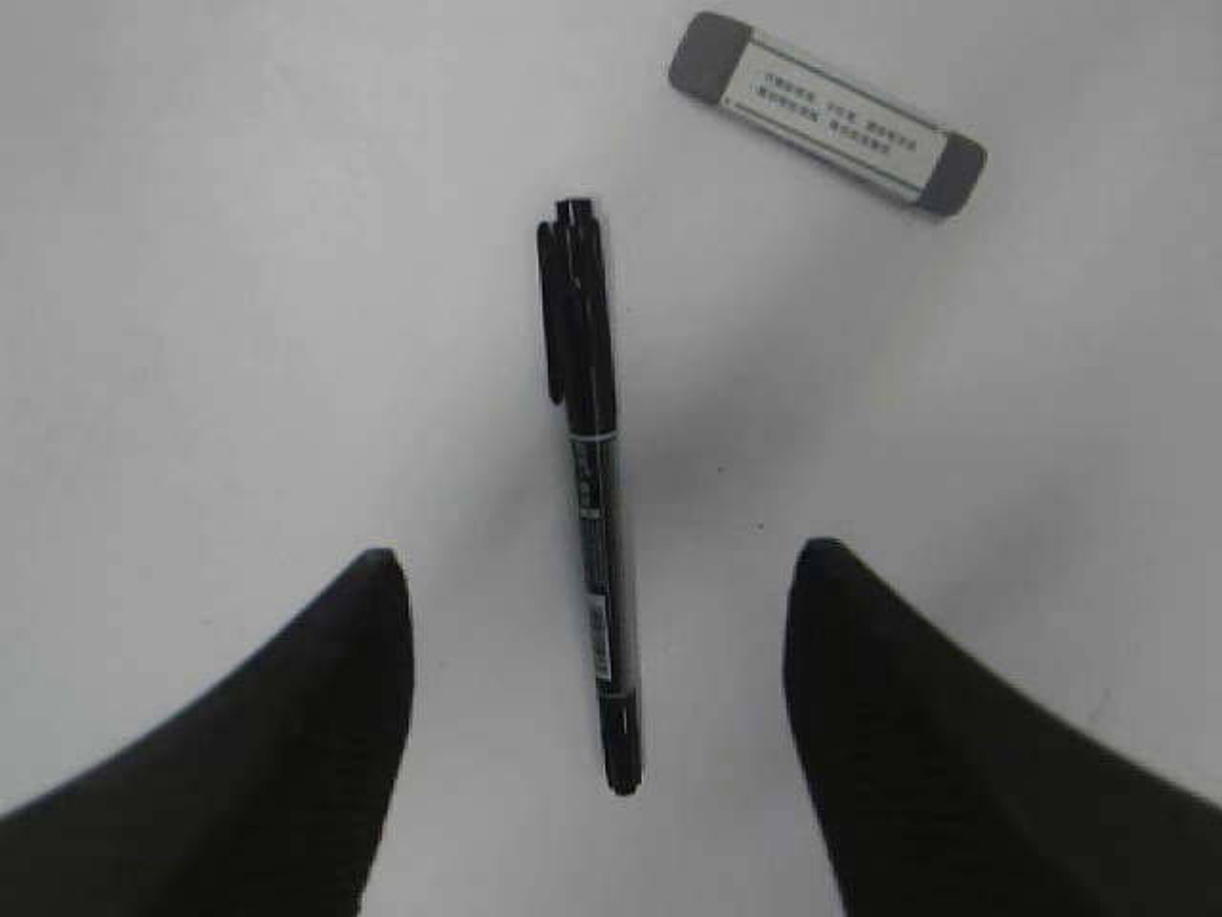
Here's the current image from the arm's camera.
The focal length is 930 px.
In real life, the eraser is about 66 millimeters long.
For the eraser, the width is 16 millimeters.
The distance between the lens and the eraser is 185 millimeters.
